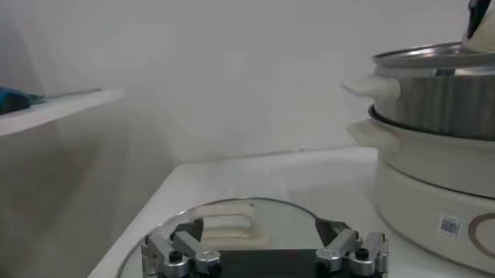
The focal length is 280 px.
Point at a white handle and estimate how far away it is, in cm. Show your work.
Location: (373, 136)
Edge pixels: (368, 146), (380, 125)
Span in the image = √((380 − 368)² + (146 − 125)²) = 24 px
Real span ≈ 2.9 cm
Depth = focal length × real span / span in the image = 280 × 2.9 / 24 = 33.8 cm
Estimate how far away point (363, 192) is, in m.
0.470
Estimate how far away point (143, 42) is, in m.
0.631
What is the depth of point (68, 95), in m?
0.564
